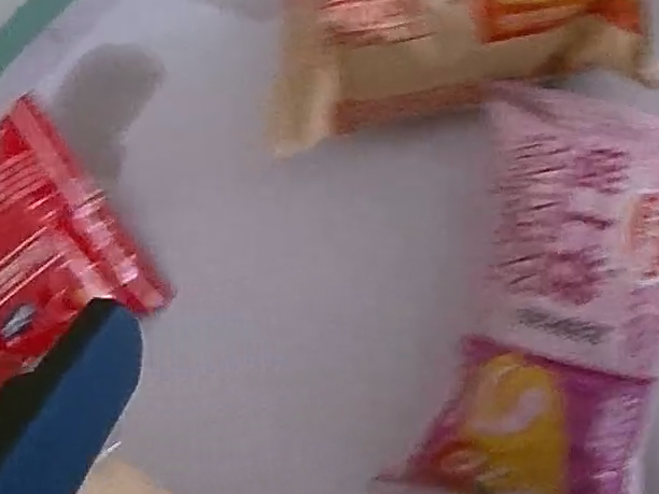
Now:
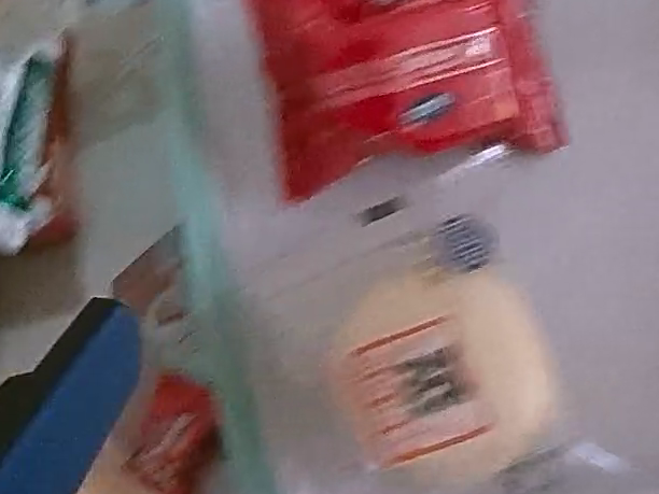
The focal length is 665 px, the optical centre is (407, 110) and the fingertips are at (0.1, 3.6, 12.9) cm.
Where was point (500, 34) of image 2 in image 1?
[54, 229]
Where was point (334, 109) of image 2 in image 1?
out of view
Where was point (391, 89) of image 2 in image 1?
out of view
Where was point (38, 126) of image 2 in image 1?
out of view
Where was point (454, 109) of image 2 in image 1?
[40, 312]
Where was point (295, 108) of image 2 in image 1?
out of view
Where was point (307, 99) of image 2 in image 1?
out of view
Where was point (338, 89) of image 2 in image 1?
out of view
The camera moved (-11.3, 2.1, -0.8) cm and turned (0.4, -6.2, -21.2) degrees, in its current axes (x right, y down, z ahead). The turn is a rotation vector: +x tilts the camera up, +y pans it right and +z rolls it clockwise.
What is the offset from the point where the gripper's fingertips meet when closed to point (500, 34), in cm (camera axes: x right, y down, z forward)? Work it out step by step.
Same point in image 1: (54, 229)
Lens distortion: too large to triangulate
Depth by eye ~ 18.7 cm
Right of the camera = (x - centre x) * depth / focal length = (500 - 407) * 18.7 / 665 = 2.6 cm
Down from the camera = (y - centre y) * depth / focal length = (34 - 110) * 18.7 / 665 = -2.1 cm
Offset = (right, down, depth) - fingertips = (2.6, -2.1, 18.7) - (0.1, 3.6, 12.9) = (2.5, -5.7, 5.8) cm
Between the fingers? no
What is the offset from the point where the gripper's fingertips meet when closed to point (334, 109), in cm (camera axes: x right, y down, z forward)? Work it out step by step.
Same point in image 1: out of view, so can't triangulate
Depth by eye ~ 17.7 cm
Right of the camera = (x - centre x) * depth / focal length = (334 - 407) * 17.7 / 665 = -1.9 cm
Down from the camera = (y - centre y) * depth / focal length = (109 - 110) * 17.7 / 665 = 0.0 cm
Offset = (right, down, depth) - fingertips = (-1.9, 0.0, 17.7) - (0.1, 3.6, 12.9) = (-2.0, -3.6, 4.8) cm
Between the fingers? no
